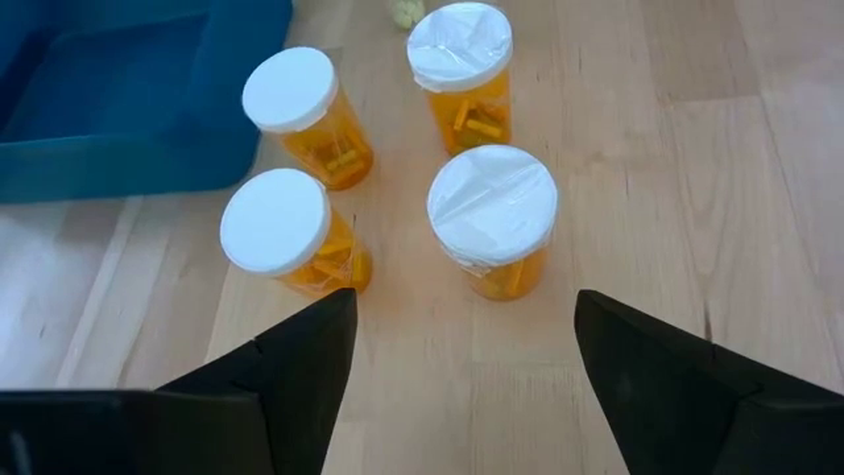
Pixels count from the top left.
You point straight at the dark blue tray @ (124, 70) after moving 25.5 centimetres to the left and 6.9 centimetres up.
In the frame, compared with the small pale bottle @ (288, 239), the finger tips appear lower.
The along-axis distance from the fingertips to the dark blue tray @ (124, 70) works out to 27.2 centimetres.
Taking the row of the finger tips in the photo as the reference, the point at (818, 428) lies below it.
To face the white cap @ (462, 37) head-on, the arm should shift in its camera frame up.
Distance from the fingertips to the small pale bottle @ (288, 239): 8.5 centimetres.
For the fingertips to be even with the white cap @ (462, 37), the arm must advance 10.6 centimetres.
